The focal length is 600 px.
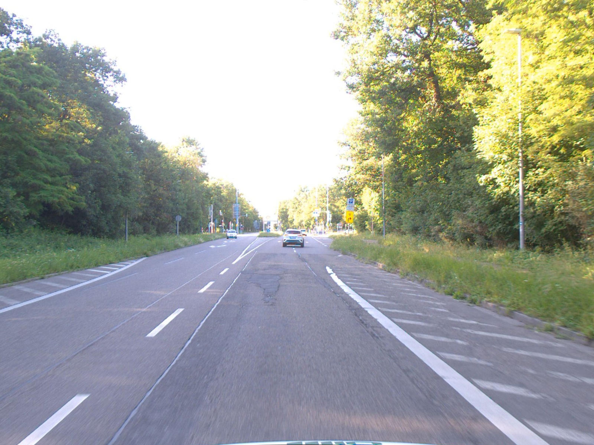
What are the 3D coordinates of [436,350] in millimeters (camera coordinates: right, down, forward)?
(1867, 1645, 8045)

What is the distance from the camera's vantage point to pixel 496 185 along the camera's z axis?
86.2 feet

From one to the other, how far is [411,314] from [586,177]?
11185 mm

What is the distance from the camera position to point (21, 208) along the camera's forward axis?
3364 centimetres

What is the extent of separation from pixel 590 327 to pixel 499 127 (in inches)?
615

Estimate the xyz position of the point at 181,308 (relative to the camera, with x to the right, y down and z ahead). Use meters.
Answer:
(-2.28, 1.62, 11.86)

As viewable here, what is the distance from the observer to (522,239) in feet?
86.4

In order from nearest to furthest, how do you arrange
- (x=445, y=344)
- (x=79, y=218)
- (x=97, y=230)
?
(x=445, y=344) → (x=79, y=218) → (x=97, y=230)

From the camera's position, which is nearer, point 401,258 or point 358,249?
point 401,258

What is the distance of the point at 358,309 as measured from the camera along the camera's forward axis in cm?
1209

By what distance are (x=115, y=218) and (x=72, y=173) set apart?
9.01 meters

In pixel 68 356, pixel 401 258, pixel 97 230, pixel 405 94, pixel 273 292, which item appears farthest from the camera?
pixel 97 230

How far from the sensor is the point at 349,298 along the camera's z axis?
1401 cm

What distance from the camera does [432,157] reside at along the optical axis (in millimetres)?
35890

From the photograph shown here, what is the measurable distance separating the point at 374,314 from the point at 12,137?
30128 mm

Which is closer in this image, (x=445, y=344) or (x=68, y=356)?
(x=68, y=356)

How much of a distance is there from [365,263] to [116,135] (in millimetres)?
36708

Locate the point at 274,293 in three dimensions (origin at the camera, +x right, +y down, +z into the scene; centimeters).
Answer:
(-57, 170, 1509)

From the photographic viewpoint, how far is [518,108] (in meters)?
22.3

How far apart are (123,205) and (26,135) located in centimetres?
1617

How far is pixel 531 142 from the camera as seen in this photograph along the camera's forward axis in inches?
879

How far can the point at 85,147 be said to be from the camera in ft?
143

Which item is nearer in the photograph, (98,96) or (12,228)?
(12,228)
